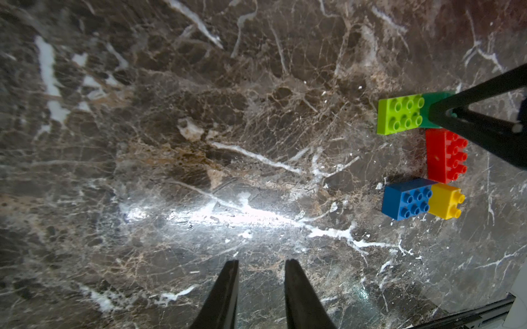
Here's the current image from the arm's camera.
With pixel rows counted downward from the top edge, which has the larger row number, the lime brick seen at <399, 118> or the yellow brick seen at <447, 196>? the yellow brick
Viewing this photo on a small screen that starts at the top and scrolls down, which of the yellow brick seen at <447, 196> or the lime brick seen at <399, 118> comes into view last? the yellow brick
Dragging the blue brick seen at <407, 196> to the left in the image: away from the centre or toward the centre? toward the centre
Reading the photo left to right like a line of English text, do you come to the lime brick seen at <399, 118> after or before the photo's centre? after
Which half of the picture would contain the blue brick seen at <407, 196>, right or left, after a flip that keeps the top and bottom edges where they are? left
